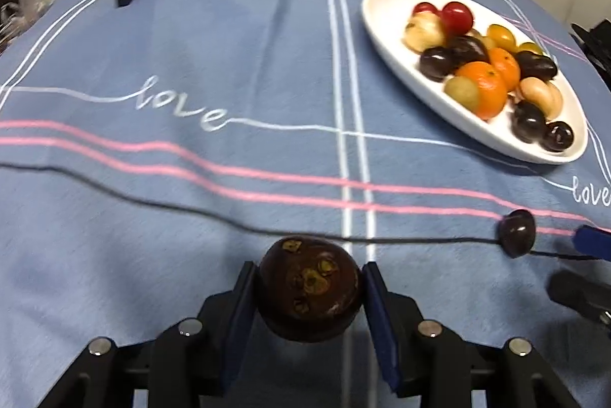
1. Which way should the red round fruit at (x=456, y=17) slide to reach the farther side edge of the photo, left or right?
Left.
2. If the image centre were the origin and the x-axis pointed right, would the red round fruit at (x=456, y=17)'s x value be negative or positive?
Positive.
